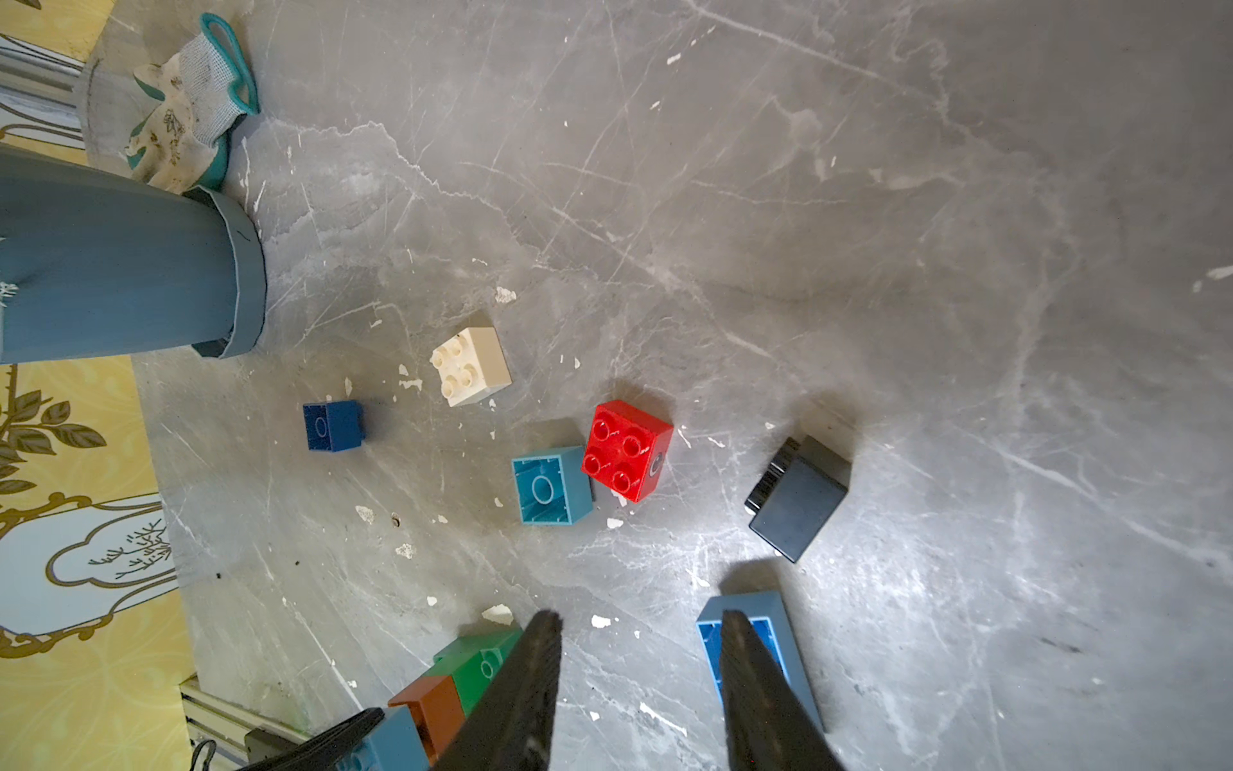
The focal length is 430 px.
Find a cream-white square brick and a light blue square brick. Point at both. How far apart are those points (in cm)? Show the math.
Cream-white square brick: pixel (469, 362), depth ~ 23.1 cm
Light blue square brick: pixel (554, 486), depth ~ 21.1 cm
Gap across the image ~ 7.5 cm
Depth gap = 23.1 - 21.1 = 2.0 cm
Total distance = sqrt(gap across the image**2 + depth gap**2) = sqrt(7.5**2 + 2.0**2) = 7.8 cm
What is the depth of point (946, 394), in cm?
15.3
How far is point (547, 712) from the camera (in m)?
0.09
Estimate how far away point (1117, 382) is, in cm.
13.3
